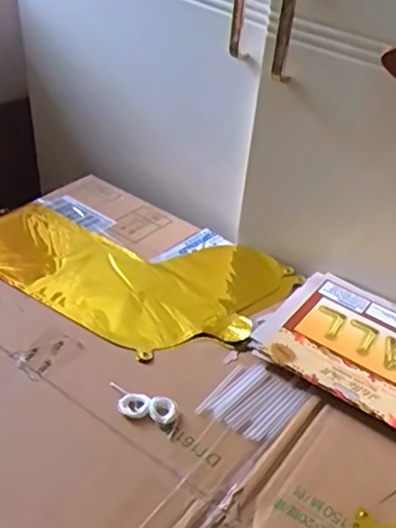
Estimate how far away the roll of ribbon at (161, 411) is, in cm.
52.6
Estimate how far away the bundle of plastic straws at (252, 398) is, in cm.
55.4
